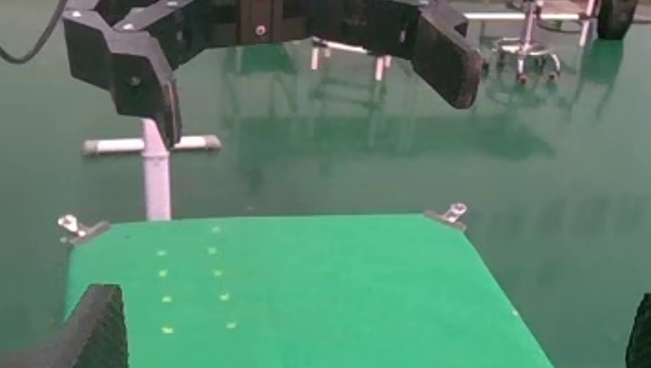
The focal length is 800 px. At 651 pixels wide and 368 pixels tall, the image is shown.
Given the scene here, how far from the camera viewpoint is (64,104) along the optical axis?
4282 mm

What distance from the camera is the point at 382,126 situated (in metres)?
4.17

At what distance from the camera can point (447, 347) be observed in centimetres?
110.6

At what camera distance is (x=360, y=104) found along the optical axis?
443.5cm

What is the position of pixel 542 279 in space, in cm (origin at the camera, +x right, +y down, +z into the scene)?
(81.0, 36.0, 294.0)

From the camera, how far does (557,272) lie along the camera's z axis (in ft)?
9.80

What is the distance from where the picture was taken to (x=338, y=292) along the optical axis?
1223mm

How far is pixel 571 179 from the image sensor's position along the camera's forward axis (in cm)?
364.0

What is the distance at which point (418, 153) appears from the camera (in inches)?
152.71

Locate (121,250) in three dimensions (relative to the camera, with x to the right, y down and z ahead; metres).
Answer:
(-0.343, 0.114, 1.336)

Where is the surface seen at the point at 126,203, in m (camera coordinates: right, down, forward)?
(-0.831, 0.086, 3.352)

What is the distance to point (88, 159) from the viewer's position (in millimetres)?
3700
